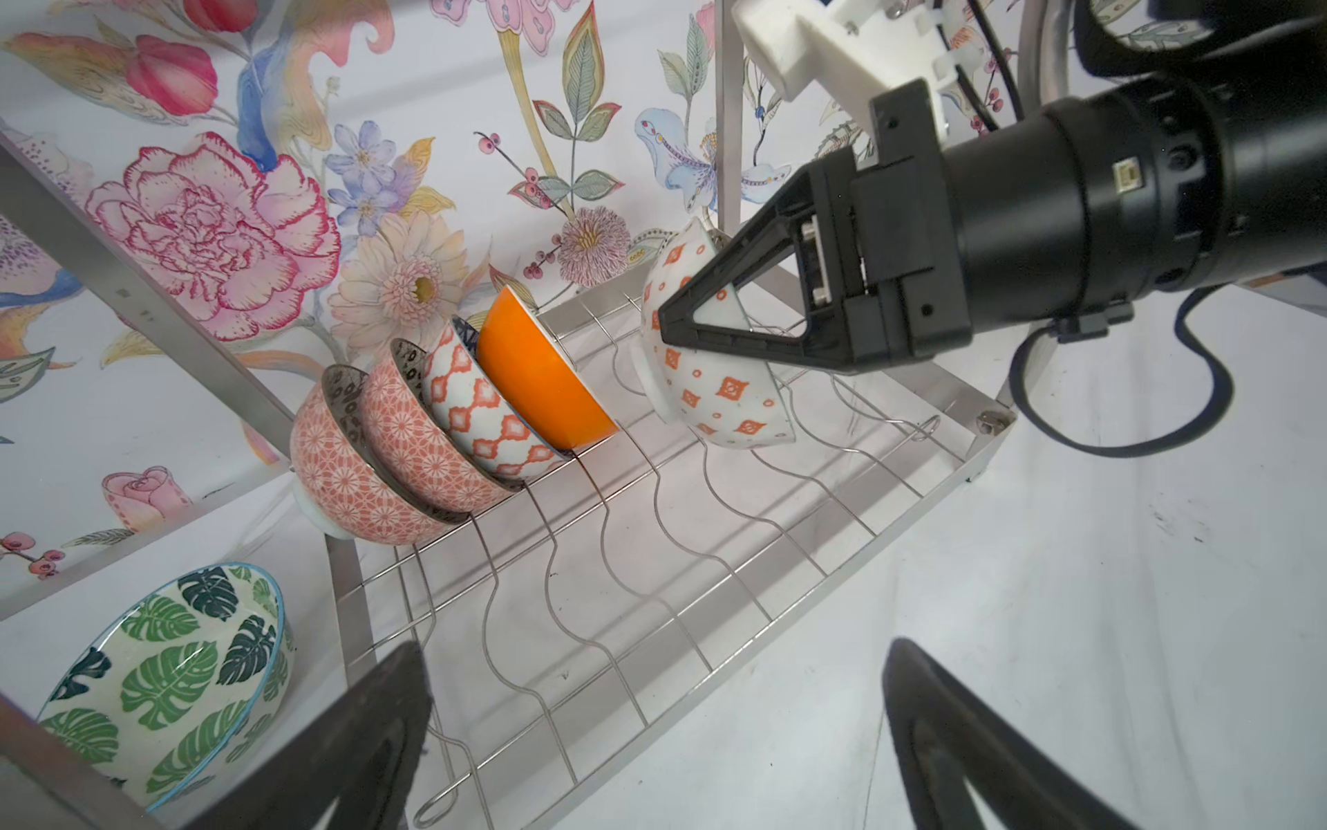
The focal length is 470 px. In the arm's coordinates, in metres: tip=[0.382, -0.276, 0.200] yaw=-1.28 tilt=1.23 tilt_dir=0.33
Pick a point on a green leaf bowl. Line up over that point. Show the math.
Green leaf bowl: pixel (173, 682)
Going straight down, the gripper lands at: (702, 790)
Offset right in the picture ≈ -0.318 m
Offset up in the picture ≈ 0.050 m
Picture right, in the arm's axes = (cos(yaw), sin(yaw)) = (cos(-1.28), sin(-1.28)) = (0.287, -0.958)
Picture up, in the arm's axes = (-sin(yaw), cos(yaw)) = (0.958, 0.287)
Move = offset right × picture right + offset up × picture up = -0.318 × (0.287, -0.958) + 0.050 × (0.958, 0.287) = (-0.043, 0.319) m
New position = tip + move = (0.382, -0.276) + (-0.043, 0.319) = (0.339, 0.043) m
Distance to move = √((-0.043)² + 0.319²) = 0.322 m
Lined up already (within 0.02 m)? 0.322 ≥ 0.02, so no
